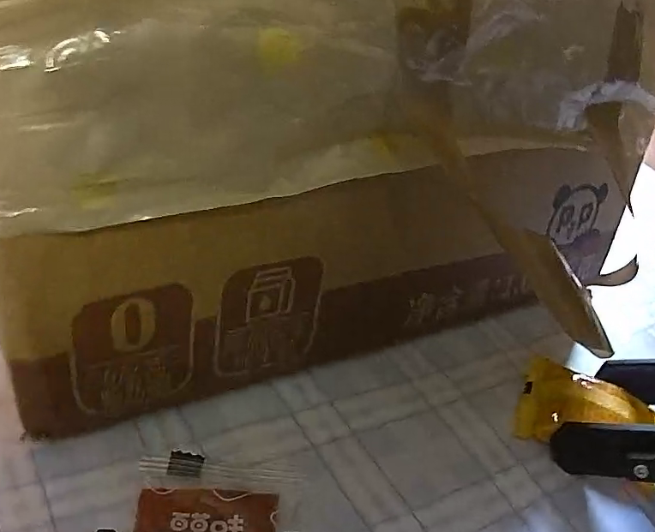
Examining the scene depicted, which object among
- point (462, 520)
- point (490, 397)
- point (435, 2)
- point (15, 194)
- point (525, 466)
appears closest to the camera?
point (15, 194)

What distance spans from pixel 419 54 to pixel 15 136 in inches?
4.31

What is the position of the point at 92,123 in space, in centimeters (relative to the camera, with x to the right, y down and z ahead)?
(-5.0, -3.3, 13.3)

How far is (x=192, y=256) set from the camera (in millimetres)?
171

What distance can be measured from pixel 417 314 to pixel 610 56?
0.439 feet

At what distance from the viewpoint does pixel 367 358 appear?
245 millimetres

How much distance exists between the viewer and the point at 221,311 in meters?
0.189

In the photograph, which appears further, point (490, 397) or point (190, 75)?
point (490, 397)

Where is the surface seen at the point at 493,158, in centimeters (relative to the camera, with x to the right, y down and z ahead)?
(5.9, -3.9, 21.9)

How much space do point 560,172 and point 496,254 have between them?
0.145 ft

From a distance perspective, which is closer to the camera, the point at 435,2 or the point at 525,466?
the point at 435,2

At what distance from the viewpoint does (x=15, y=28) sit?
11.3 centimetres

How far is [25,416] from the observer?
17.1 centimetres

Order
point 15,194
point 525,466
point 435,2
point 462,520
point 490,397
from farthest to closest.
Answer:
1. point 490,397
2. point 525,466
3. point 462,520
4. point 435,2
5. point 15,194

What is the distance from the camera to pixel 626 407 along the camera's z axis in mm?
223

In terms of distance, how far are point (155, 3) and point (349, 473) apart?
0.483ft

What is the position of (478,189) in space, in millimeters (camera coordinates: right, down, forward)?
(53, -28, 220)

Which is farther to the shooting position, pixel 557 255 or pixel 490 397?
pixel 490 397

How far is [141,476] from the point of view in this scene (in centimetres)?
17.7

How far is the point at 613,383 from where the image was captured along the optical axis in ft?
0.802

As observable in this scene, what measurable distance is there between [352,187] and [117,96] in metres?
0.079

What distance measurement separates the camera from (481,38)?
185mm

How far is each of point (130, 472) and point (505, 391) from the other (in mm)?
148
